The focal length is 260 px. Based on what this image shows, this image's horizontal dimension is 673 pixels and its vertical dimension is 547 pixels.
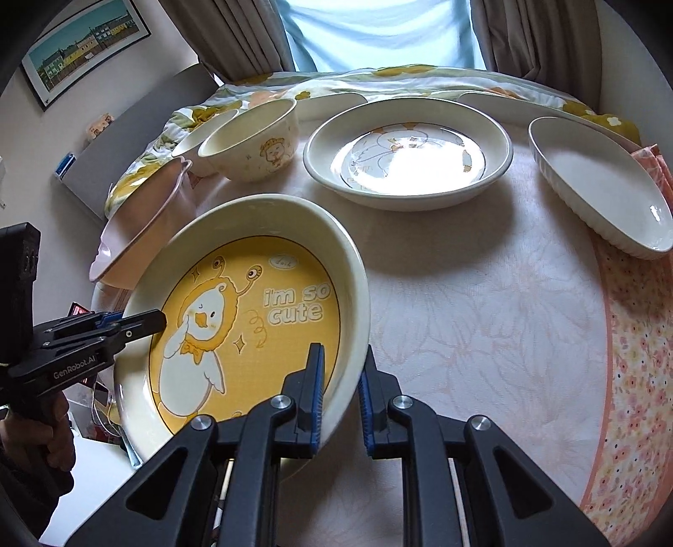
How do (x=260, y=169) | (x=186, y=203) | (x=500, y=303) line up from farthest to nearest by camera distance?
(x=260, y=169), (x=186, y=203), (x=500, y=303)

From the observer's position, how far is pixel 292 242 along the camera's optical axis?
0.579 feet

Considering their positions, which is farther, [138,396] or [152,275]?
[152,275]

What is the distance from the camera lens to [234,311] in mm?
165

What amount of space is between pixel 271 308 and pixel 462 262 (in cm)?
12.2

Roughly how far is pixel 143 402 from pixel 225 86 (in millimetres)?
1596

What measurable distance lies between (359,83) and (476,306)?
1000mm

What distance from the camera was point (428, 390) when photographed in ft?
0.38

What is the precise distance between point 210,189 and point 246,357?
235 millimetres

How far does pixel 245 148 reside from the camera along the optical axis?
0.632 ft

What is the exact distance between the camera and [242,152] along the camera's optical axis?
19.6 centimetres

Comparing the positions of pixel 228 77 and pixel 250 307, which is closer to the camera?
pixel 250 307

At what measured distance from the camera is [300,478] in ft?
0.35

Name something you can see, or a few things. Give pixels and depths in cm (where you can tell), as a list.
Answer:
- round table [483,319]: 12.4 cm
- smaller duck plate [408,155]: 20.6 cm
- white ribbed oval dish [597,189]

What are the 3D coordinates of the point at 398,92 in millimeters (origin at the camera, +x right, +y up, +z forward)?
(208, 650, 667)

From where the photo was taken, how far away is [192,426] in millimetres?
64

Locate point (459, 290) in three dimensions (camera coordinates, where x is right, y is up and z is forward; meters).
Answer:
(0.070, -0.002, 0.136)

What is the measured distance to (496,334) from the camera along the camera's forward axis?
0.12 meters
